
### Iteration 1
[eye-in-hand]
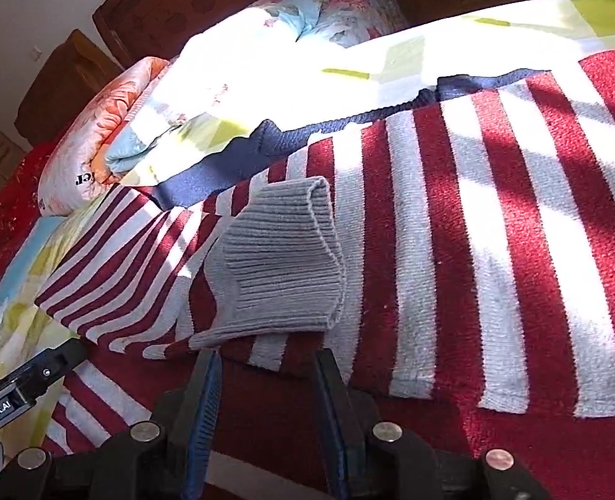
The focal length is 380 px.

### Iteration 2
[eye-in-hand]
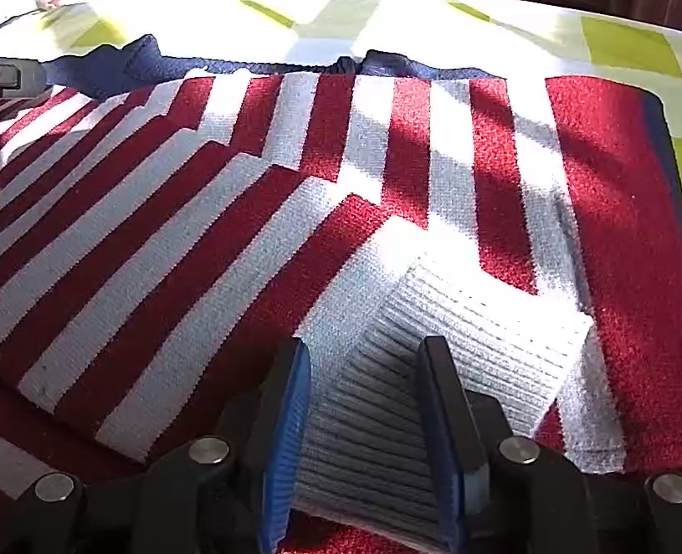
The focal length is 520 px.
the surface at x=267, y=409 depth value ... 0.096 m
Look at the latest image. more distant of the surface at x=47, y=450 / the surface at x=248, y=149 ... The surface at x=248, y=149
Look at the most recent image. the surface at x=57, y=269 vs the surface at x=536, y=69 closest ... The surface at x=57, y=269
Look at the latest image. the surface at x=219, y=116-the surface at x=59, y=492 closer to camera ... The surface at x=59, y=492
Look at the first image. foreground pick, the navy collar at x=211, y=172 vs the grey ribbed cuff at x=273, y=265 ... The grey ribbed cuff
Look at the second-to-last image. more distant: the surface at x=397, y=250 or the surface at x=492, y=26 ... The surface at x=492, y=26
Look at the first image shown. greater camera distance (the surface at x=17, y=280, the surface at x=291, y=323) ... The surface at x=17, y=280
